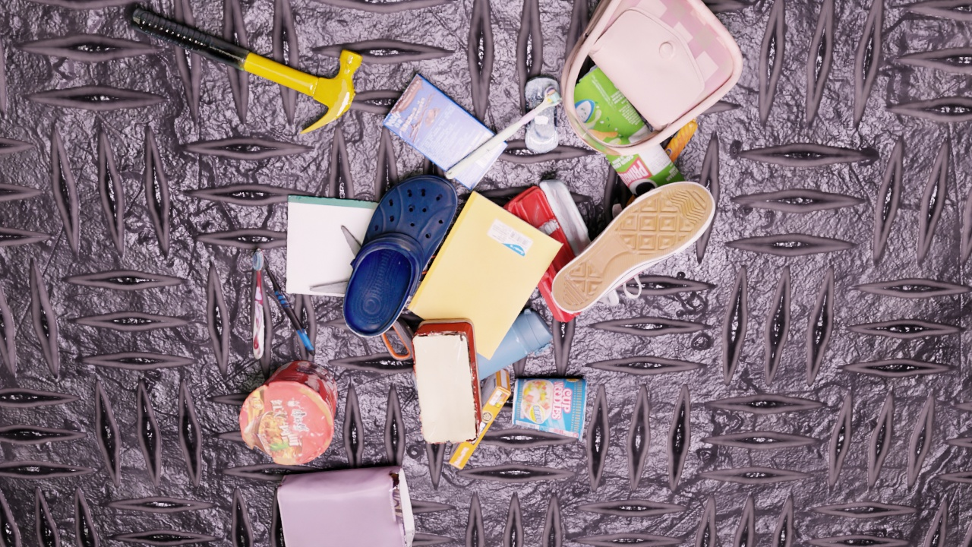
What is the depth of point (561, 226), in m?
0.942
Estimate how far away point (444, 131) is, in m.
0.961
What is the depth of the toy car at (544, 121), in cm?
96.6
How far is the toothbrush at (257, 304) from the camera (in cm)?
104.8
